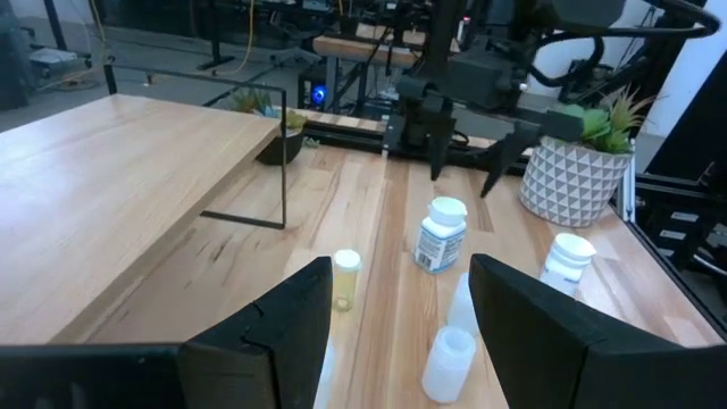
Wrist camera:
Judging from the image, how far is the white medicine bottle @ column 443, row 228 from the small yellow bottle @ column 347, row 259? about 12.6 centimetres
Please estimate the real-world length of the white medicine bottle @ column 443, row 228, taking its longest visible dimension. about 9.3 centimetres
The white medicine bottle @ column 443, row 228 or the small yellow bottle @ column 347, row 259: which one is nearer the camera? the small yellow bottle
